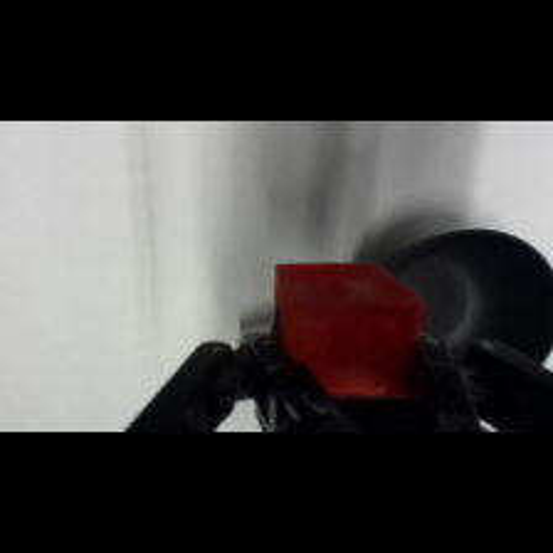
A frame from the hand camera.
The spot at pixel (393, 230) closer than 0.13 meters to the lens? No.
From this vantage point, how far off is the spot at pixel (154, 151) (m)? Approx. 0.281 meters.
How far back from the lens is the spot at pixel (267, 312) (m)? Approx. 0.319 meters.
